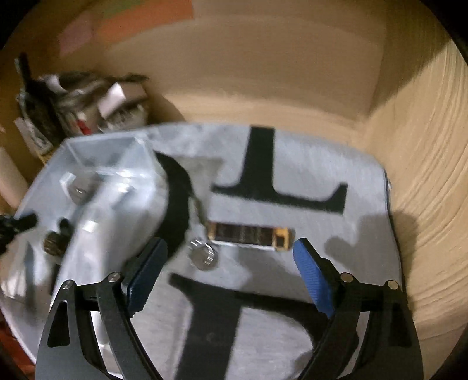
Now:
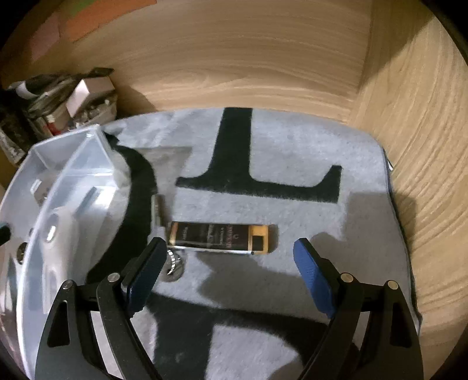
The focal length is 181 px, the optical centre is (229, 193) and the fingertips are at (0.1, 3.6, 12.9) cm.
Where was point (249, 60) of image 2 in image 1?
[274, 84]
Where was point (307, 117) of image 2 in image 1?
[320, 138]
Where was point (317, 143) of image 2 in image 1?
[328, 162]
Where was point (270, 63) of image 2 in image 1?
[292, 87]
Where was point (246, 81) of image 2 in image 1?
[269, 102]
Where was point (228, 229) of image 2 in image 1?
[256, 229]
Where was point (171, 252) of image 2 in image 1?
[208, 245]
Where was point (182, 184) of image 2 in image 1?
[215, 190]
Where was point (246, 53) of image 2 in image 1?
[272, 77]
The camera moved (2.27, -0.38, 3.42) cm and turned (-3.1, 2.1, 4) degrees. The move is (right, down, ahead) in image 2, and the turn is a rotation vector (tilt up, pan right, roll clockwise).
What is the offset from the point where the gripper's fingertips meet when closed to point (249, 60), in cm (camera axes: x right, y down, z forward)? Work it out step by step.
Match in image 1: (274, 84)
Lens distortion: too large to triangulate
Depth by eye ~ 21.3 cm
Right of the camera ~ 3.0 cm
Down from the camera ~ -19.7 cm
Offset = (right, down, depth) - fingertips = (3.0, -19.7, 21.3) - (0.1, 3.6, 12.9) = (2.9, -23.3, 8.4) cm
Would closing now pinch that exact spot? no
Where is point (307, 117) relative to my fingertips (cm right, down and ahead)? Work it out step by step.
Match in image 1: (320, 138)
Lens distortion: too large to triangulate
Depth by eye ~ 21.1 cm
Right of the camera ~ 10.5 cm
Down from the camera ~ -10.3 cm
Offset = (right, down, depth) - fingertips = (10.5, -10.3, 21.1) - (0.1, 3.6, 12.9) = (10.4, -13.9, 8.2) cm
Would closing now pinch that exact spot? no
